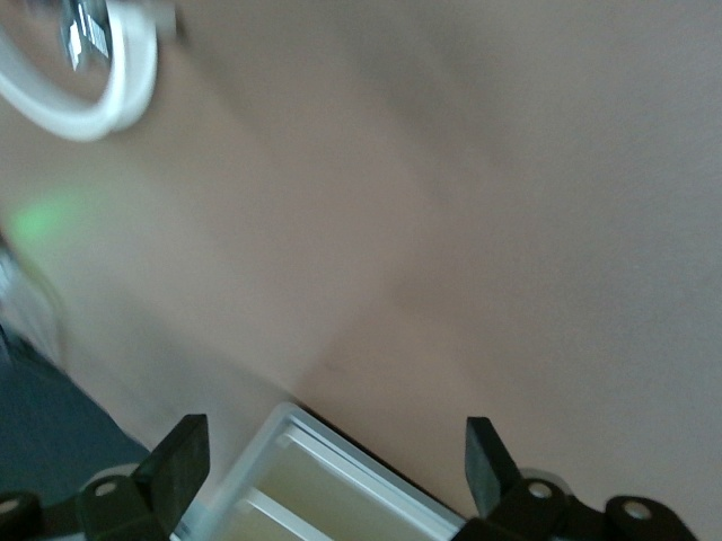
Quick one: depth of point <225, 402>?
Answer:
0.487 m
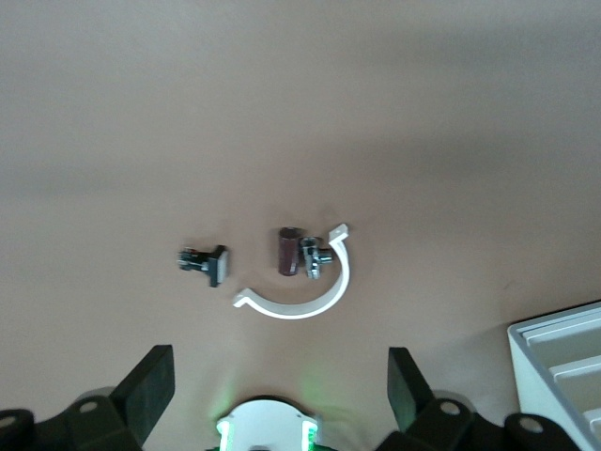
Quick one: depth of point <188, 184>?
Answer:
0.454 m
